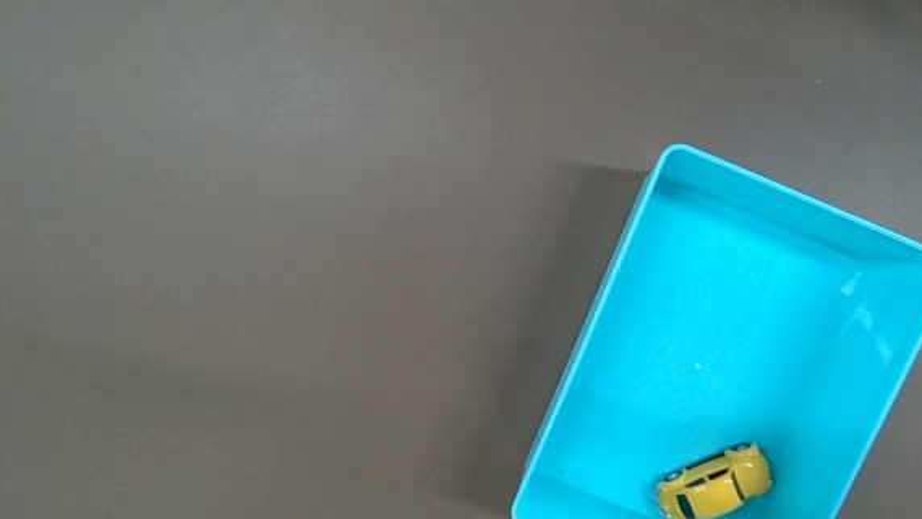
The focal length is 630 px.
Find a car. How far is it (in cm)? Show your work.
Pixel: (702, 490)
Edges: (660, 508), (769, 464)
Apparent size = √((769 − 660)² + (508 − 464)²) = 118 px
Real size ≈ 10.6 cm
Distance from the camera = focal length × real size ÷ apparent size = 630 × 10.6 ÷ 118 = 56.6 cm
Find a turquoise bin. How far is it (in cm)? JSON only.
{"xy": [760, 315], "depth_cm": 57.3}
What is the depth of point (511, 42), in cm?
54.9
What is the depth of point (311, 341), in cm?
58.7
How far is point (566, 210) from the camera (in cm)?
56.7
